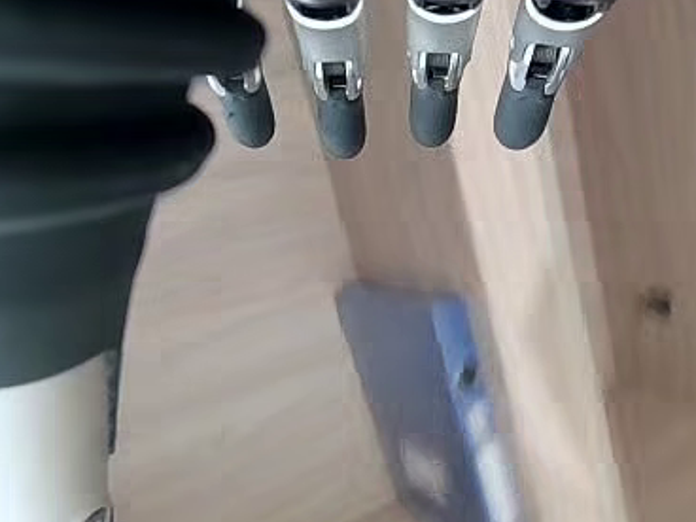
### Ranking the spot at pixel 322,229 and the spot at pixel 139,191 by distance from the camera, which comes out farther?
spot at pixel 322,229

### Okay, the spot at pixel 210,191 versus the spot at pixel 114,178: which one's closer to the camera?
spot at pixel 114,178

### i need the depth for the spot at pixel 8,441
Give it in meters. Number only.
0.064

